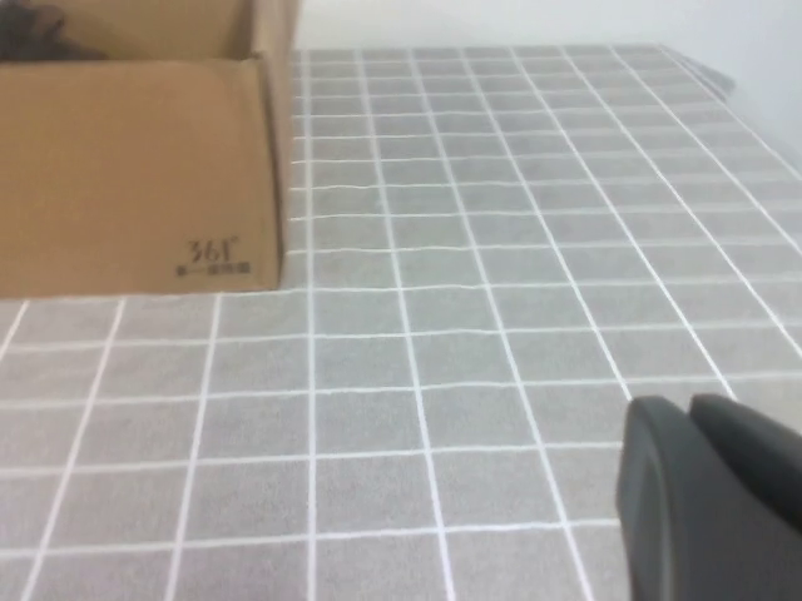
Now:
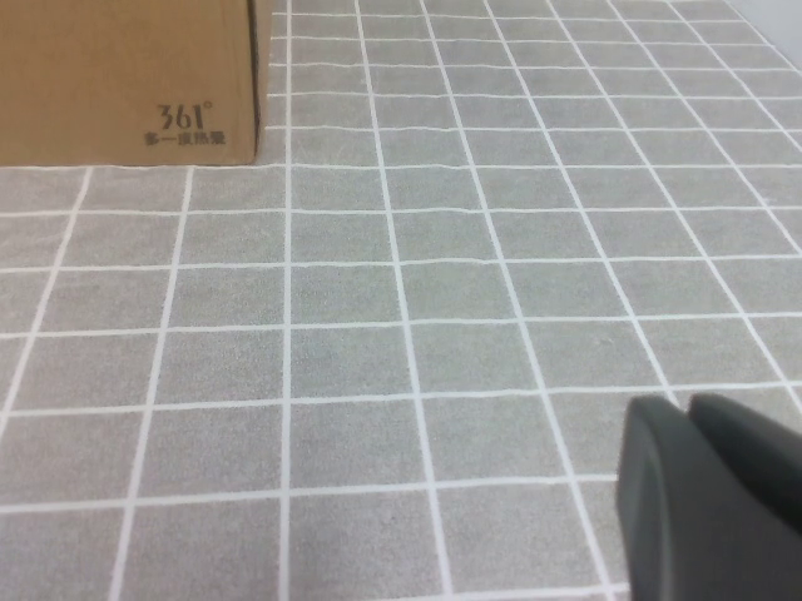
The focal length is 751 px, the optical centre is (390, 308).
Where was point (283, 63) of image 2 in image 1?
[304, 187]
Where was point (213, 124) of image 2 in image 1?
[239, 256]
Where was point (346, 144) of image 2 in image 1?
[364, 266]
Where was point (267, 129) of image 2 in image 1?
[290, 254]
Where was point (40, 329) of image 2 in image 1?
[76, 466]
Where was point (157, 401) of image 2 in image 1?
[187, 538]
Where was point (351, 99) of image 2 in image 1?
[368, 220]
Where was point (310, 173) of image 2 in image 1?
[330, 296]
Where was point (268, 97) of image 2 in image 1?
[290, 221]
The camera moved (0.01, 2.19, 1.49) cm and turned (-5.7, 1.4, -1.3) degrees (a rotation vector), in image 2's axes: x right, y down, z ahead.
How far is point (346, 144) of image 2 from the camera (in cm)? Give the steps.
In image 1: (364, 266)
Lens distortion: small
Without the rotation = (364, 266) rotated by (5.7, -1.4, 1.3) degrees = (347, 189)
Shift in y = 189 − 144 = 45 px
Pixels from centre = 189 − 308 = -119 px
Depth = (focal length × move down − pixels from centre × move ahead) / shift = (751 × 2.19 − (-119) × 1.49) / 45 = (1644.69 − (-177.31)) / 45 = 1822 / 45 = 40.5 cm
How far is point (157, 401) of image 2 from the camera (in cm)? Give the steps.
In image 1: (187, 538)
Lens distortion: small
Without the rotation = (187, 538) rotated by (5.7, -1.4, 1.3) degrees = (168, 455)
Shift in y = 455 − 401 = 54 px
Pixels from centre = 455 − 308 = 147 px
Depth = (focal length × move down − pixels from centre × move ahead) / shift = (751 × 2.19 − 147 × 1.49) / 54 = (1644.69 − 219.03) / 54 = 1425.66 / 54 = 26.4 cm
